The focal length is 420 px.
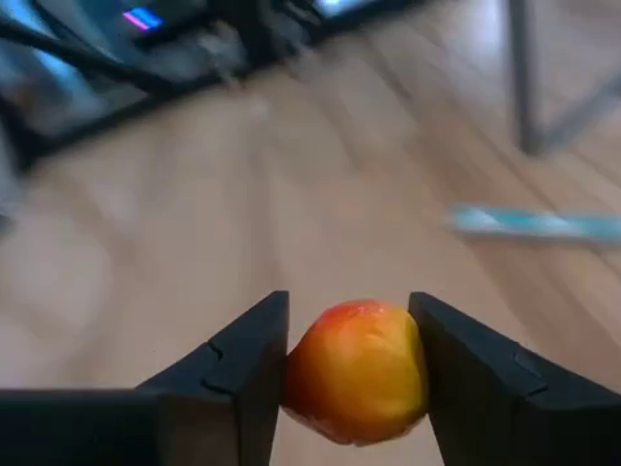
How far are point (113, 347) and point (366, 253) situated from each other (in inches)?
6.74

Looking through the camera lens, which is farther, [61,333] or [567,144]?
[61,333]

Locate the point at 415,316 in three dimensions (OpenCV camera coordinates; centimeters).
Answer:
(2.5, 2.0, 9.9)

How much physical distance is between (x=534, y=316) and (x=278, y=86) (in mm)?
412

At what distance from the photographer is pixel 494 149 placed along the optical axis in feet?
0.93

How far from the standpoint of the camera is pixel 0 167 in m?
0.55

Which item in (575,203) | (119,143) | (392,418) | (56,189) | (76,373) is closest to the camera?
(392,418)

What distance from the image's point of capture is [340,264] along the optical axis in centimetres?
25.2

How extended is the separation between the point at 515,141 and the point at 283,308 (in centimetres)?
25.0

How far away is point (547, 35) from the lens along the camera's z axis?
0.38 metres

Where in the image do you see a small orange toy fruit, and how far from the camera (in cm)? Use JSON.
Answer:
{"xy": [356, 369], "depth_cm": 8.6}

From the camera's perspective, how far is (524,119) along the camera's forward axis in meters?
0.25

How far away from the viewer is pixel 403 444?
166 millimetres

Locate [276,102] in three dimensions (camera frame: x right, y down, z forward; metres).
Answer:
(-0.038, -0.146, 0.471)

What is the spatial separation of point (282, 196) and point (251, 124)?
0.16 metres

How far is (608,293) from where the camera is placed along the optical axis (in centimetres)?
18.3

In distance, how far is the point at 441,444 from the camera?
0.09 meters

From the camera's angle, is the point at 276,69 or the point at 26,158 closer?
the point at 276,69
